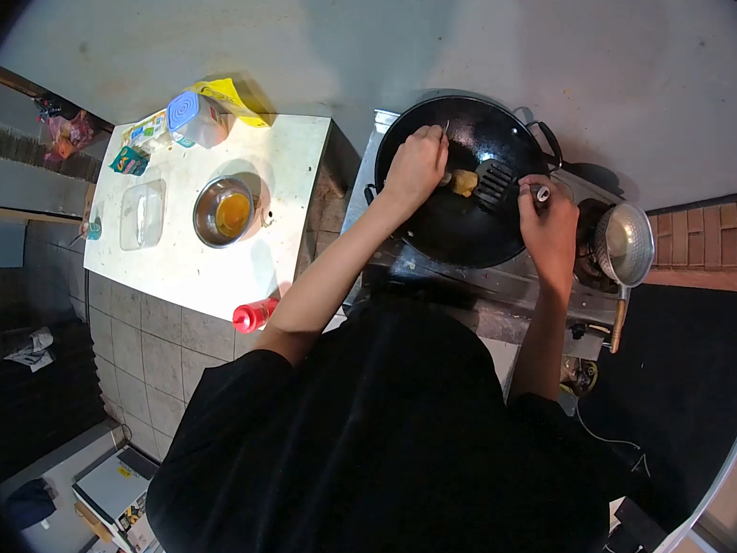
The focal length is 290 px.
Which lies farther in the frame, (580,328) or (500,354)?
(500,354)

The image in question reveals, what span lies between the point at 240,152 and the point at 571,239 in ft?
2.674

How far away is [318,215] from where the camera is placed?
1.527 meters

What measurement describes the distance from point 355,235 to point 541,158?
14.57 inches

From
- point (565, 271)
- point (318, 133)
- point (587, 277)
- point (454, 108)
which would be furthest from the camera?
point (318, 133)

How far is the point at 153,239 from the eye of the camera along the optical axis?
747mm

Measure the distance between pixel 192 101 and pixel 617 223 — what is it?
42.97 inches

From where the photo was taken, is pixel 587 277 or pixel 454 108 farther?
pixel 587 277

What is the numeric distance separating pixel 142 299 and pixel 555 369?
2.189m

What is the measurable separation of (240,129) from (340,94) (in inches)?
13.70

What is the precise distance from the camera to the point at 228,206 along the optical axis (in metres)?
0.732

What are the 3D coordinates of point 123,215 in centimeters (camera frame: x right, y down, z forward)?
(-87.7, -21.1, 74.3)

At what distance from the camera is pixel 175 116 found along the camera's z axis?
1.764 ft

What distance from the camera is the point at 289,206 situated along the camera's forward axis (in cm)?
72.2

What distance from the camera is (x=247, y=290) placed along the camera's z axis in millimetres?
739

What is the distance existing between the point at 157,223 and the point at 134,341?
1.429m

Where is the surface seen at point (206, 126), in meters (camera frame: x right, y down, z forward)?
(-0.495, -0.442, 0.691)

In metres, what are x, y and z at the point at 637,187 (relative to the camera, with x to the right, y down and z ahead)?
(0.762, -0.255, 0.534)

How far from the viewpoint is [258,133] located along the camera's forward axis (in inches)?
28.29

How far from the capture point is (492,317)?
68.0 centimetres

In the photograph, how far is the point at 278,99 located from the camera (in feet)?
2.069

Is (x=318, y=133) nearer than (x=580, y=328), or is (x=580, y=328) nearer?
(x=580, y=328)

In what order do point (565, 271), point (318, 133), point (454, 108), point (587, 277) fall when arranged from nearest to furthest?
point (565, 271) < point (454, 108) < point (587, 277) < point (318, 133)
